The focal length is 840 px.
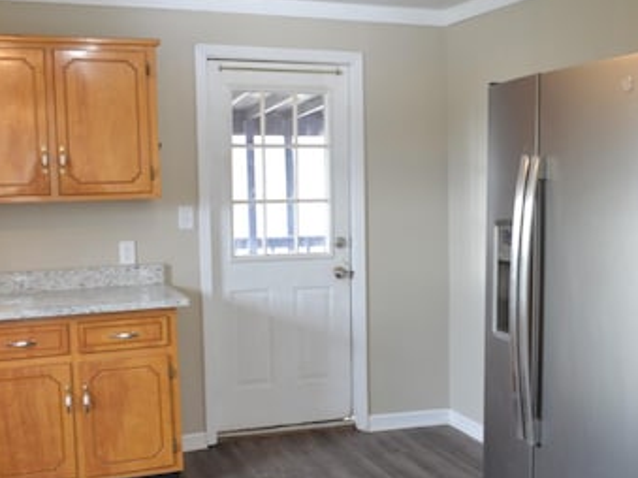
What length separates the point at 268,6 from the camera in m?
4.54

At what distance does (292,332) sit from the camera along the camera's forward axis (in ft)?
15.6

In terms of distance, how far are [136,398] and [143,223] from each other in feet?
3.18

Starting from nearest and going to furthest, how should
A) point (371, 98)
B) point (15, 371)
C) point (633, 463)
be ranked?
point (633, 463) < point (15, 371) < point (371, 98)

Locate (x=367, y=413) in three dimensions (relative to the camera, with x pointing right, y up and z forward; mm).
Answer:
(287, -1013, 4845)

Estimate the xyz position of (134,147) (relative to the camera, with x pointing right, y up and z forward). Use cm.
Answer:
(-89, 44, 412)

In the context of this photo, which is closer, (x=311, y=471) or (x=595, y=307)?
(x=595, y=307)

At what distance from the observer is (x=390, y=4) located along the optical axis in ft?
15.3

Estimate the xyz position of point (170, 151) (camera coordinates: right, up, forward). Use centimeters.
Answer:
(-77, 46, 445)

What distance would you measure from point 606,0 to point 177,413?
8.80 feet

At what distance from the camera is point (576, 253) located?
7.32ft

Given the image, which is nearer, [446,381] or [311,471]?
[311,471]

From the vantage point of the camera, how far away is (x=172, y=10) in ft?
14.5

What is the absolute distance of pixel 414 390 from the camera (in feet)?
16.2

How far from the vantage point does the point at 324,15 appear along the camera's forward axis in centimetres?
465

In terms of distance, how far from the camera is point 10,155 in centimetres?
396

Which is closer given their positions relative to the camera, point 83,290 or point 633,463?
point 633,463

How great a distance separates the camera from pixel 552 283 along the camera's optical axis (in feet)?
7.62

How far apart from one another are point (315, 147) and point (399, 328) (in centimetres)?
116

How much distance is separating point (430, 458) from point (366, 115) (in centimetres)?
192

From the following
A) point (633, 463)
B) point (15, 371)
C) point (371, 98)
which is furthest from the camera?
point (371, 98)

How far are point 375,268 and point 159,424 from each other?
1.55m

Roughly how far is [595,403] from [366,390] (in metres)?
2.73
